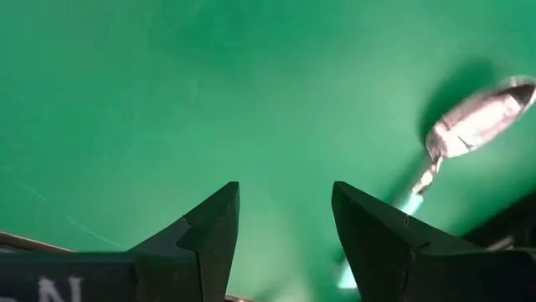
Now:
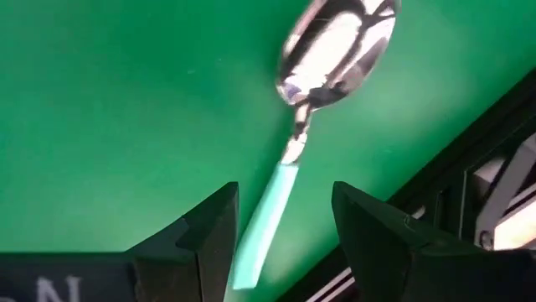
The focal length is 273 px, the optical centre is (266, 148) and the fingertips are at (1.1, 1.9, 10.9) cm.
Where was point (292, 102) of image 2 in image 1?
[433, 149]
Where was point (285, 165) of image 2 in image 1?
[414, 193]
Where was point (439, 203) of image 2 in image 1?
[531, 237]
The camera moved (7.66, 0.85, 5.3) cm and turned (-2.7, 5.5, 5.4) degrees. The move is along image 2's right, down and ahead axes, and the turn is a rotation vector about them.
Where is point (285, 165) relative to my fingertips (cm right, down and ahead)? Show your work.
Same point in image 1: (414, 193)
Lens distortion: small
With the camera's turn undone = (414, 193) rotated by (2.7, -5.5, -5.4) degrees = (384, 166)
Shift in x = 384 - 285 = 99 px
Pixels from centre = 384 - 266 = 118 px
Depth = (focal length * move right - pixels from centre * move ahead) / shift = (273 * 7.66 - 118 * 5.3) / 99 = (2091.18 - 625.4) / 99 = 1465.78 / 99 = 14.8 cm
Right of the camera = (x - centre x) * depth / focal length = (285 - 266) * 14.8 / 273 = 1.0 cm
Down from the camera = (y - centre y) * depth / focal length = (165 - 148) * 14.8 / 273 = 0.9 cm
From the fingertips = (right, down, depth) - fingertips = (1.0, 0.9, 14.8) - (1.1, 1.9, 10.9) = (-0.1, -1.0, 3.9) cm
Would the fingertips close on that exact spot? no
